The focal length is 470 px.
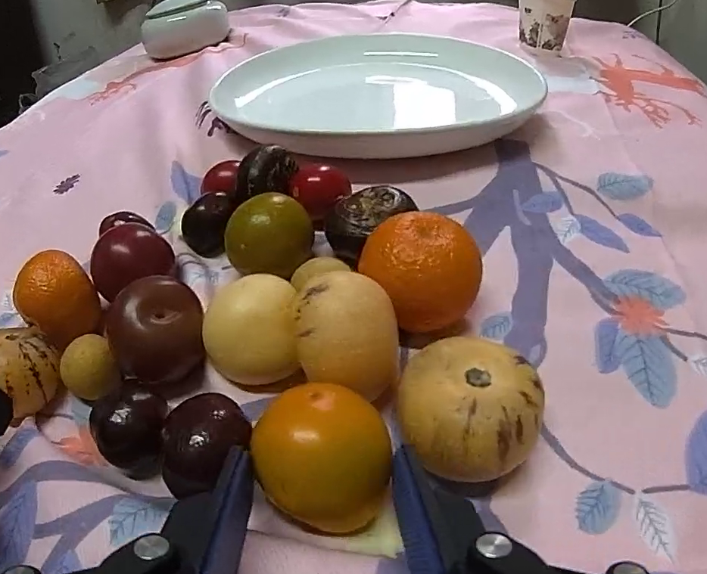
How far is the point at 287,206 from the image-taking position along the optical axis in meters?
0.193

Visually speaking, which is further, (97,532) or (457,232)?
(457,232)

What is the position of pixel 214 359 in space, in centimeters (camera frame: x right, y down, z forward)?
(-4.9, 2.5, 15.9)

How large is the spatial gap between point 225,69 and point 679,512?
1.811ft

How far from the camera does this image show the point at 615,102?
34.3cm

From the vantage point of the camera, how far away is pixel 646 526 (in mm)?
108

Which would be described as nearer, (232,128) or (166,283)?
(166,283)

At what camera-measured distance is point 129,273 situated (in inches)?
7.13

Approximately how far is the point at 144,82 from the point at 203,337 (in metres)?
0.489

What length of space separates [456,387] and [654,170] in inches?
9.59

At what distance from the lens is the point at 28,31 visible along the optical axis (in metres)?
1.220

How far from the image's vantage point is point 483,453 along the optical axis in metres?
0.114

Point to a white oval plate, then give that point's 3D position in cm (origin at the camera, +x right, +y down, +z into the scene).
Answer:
[377, 147], at (1.4, -7.7, 24.9)

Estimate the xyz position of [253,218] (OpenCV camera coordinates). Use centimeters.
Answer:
(-4.2, -2.9, 19.1)

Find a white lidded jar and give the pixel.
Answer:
[185,26]

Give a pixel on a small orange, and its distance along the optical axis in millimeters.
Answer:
(324, 453), 105 millimeters

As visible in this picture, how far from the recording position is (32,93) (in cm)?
120.3

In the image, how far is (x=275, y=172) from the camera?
22.3cm

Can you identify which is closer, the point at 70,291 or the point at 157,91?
the point at 70,291

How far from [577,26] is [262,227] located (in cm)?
66.8

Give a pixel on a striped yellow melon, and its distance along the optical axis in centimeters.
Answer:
(471, 408), 11.8 centimeters

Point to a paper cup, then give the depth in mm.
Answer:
[545, 18], 436 mm
